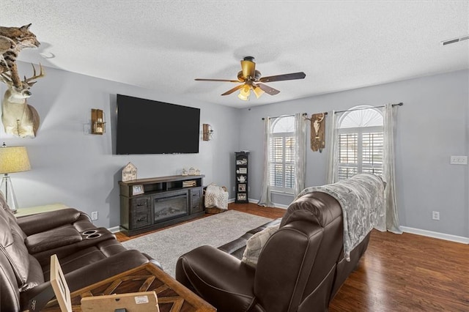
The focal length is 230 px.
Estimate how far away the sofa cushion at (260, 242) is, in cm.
150.4
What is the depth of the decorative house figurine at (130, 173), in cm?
405.9
